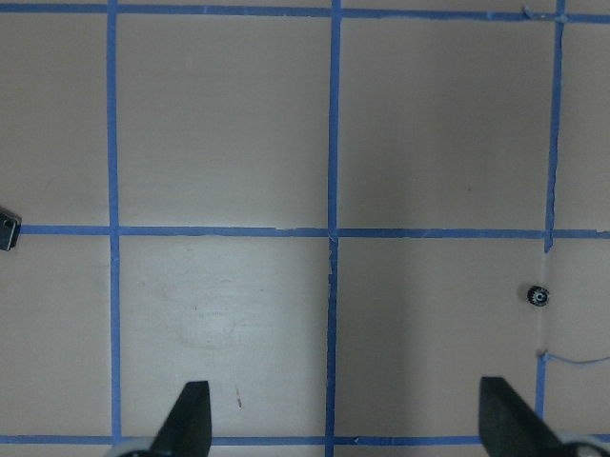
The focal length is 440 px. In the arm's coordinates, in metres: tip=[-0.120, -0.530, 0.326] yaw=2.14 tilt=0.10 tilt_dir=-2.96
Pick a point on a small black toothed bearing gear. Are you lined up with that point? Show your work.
Small black toothed bearing gear: pixel (537, 294)
Going straight down, the gripper lands at: (310, 275)
Gap right in the image ≈ 0.252 m
Gap up in the image ≈ -0.026 m
Image right, in the arm's axes = (cos(yaw), sin(yaw)) = (cos(2.14), sin(2.14)) = (-0.539, 0.842)
Image up, in the arm's axes = (-sin(yaw), cos(yaw)) = (-0.842, -0.539)
Move = gap right × image right + gap up × image up = 0.252 × (-0.539, 0.842) + (-0.026) × (-0.842, -0.539) = (-0.114, 0.226) m
Goal = tip + move = (-0.120, -0.530) + (-0.114, 0.226) = (-0.234, -0.304) m
Length of the move = √((-0.114)² + 0.226²) = 0.253 m
Lined up (within 0.02 m)? 0.253 ≥ 0.02, so no
